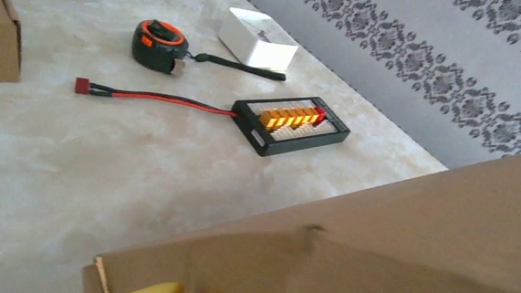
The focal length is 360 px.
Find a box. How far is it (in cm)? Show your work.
Pixel: (259, 43)
Opposite edges: (222, 23), (292, 57)
Span in the image = sqrt((292 - 222)**2 + (57 - 23)**2) = 78 px
Real span ~ 10.6 cm
Distance = focal length * real span / span in the image = 360 * 10.6 / 78 = 48.9 cm
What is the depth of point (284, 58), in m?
0.50
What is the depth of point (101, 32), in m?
0.39
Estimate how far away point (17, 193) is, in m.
0.23
